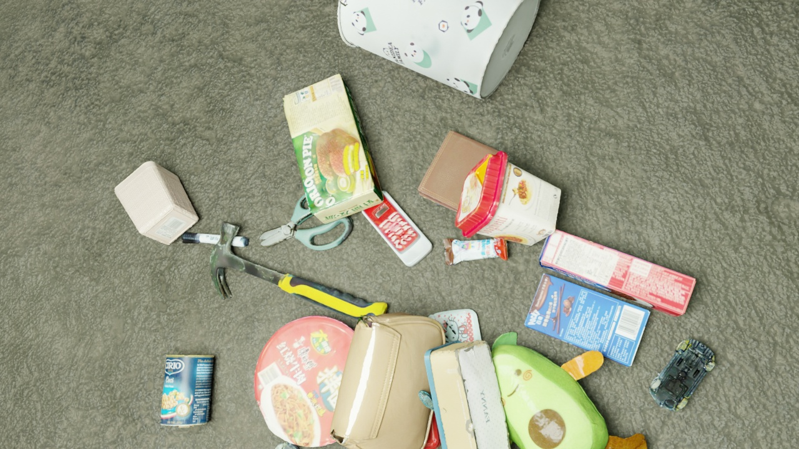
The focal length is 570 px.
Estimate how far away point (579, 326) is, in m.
0.827
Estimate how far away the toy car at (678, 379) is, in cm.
79.2
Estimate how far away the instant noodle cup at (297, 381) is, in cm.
89.3
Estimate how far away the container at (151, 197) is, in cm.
101.5
